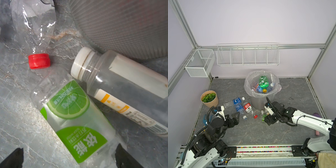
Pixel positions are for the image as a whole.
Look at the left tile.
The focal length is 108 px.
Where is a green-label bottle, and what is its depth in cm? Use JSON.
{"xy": [73, 119], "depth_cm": 11.8}
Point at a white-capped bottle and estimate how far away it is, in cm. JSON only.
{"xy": [130, 93], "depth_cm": 11.2}
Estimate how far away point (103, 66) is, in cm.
11.9
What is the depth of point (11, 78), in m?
0.20
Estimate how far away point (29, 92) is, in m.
0.19
